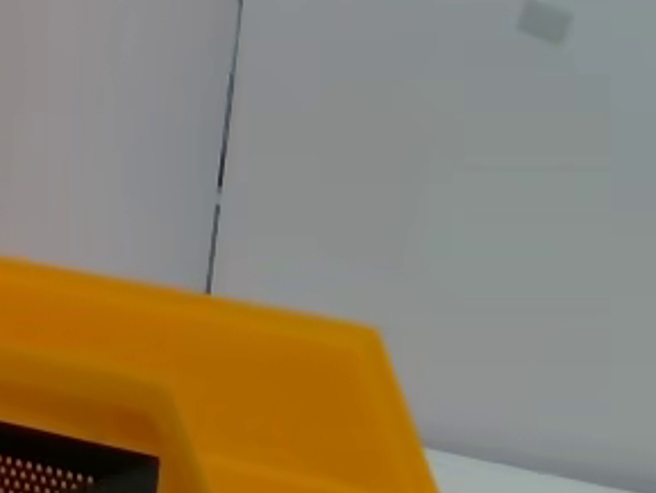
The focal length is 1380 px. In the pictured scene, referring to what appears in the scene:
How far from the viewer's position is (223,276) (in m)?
0.865

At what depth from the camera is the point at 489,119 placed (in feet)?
2.611

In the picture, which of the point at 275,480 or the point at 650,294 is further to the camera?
the point at 650,294

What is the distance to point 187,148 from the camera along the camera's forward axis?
2.717ft

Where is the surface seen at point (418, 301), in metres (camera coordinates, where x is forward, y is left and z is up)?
(0.819, -0.054, -0.032)

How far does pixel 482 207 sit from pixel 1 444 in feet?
1.537

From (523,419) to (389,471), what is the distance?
31.5 cm

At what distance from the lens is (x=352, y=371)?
0.501 m

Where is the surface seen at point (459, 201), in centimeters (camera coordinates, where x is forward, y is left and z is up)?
(80.5, -7.7, 2.7)

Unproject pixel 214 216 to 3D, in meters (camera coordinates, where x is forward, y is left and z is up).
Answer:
(0.867, 0.070, 0.018)

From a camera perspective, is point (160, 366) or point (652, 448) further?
point (652, 448)

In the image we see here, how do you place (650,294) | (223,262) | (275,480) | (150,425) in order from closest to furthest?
(150,425) → (275,480) → (650,294) → (223,262)

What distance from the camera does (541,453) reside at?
0.795 metres

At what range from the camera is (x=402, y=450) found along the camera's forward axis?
1.632 feet

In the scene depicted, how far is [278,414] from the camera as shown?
51.5 centimetres

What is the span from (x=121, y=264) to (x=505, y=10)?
261mm

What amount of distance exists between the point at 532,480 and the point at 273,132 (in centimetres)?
26.1

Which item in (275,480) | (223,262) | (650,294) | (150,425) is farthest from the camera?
(223,262)

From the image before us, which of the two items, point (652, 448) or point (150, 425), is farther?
point (652, 448)

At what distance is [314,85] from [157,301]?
0.326m

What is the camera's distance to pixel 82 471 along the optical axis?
0.360 m

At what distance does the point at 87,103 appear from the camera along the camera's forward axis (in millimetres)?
734

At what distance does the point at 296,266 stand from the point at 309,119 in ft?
0.296
